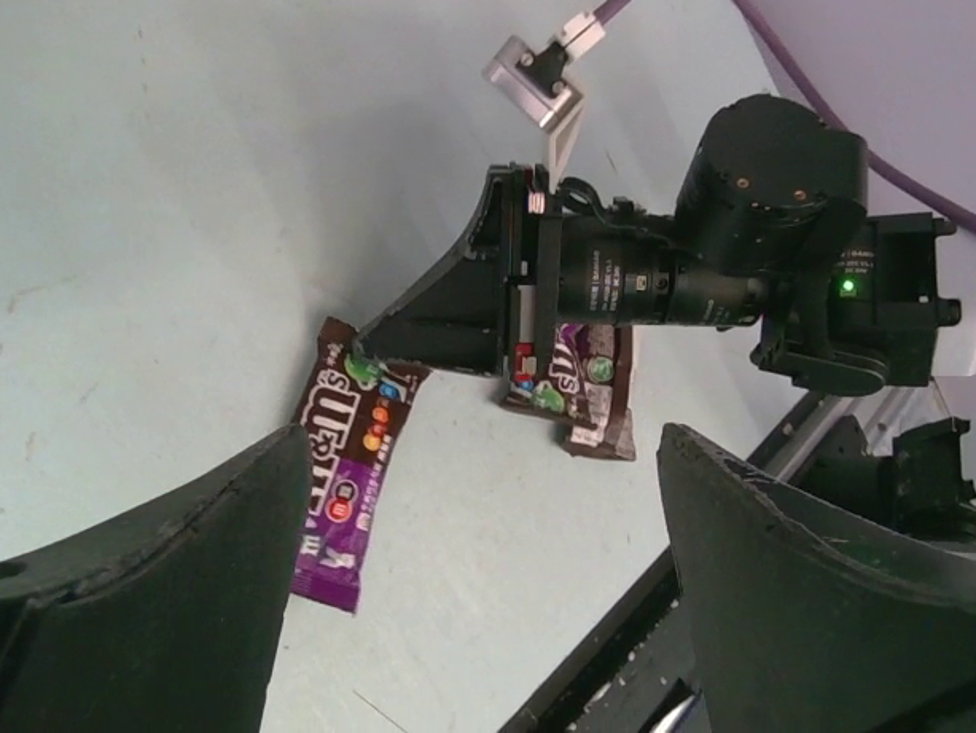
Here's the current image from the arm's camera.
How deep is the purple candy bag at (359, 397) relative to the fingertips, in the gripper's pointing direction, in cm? About 12.7 cm along the axis.
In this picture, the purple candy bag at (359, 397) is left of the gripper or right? Left!
